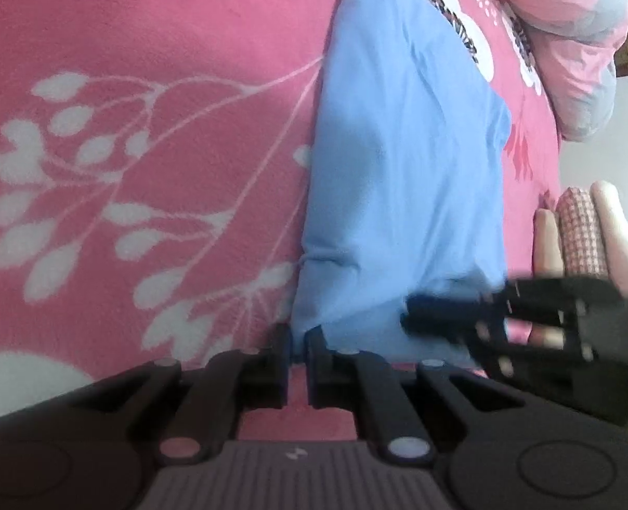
depth of pixel column 53, row 257
Answer:
4 in
i need the depth for pixel column 403, row 246
Answer:
8 in
How long would a straight line from pixel column 403, row 246 to pixel column 267, row 259 be?
Answer:
3 in
From this vantage point, how far off is pixel column 541, row 223?
Answer:
19 in
